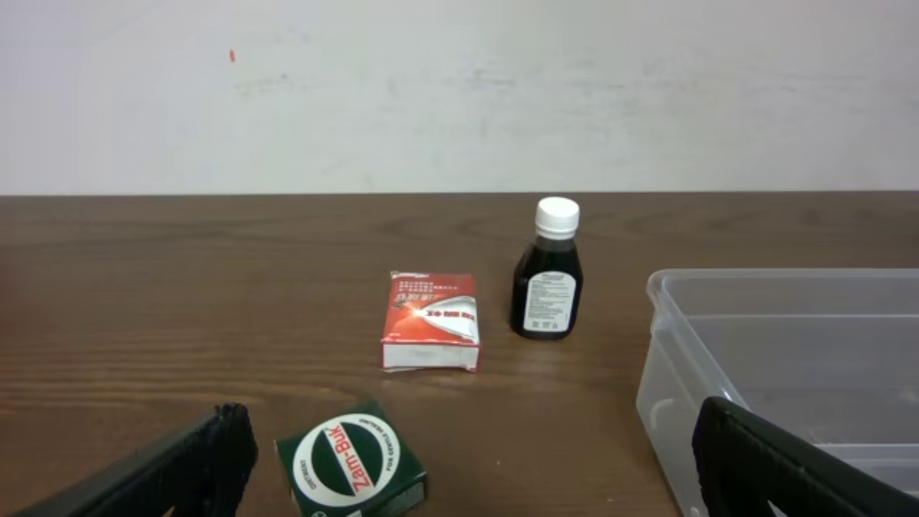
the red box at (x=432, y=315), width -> 66 mm
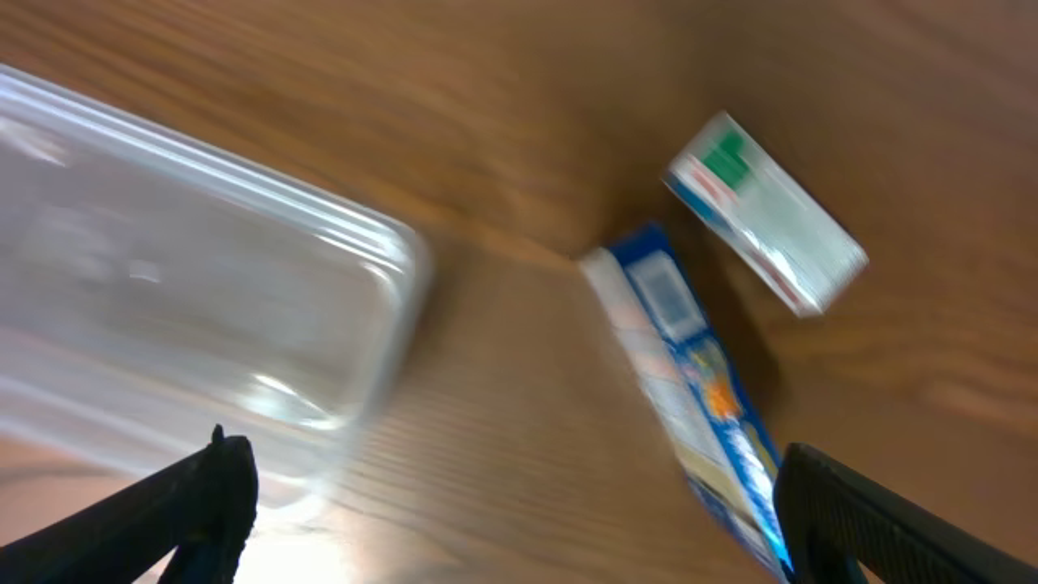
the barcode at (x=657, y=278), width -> 19 mm
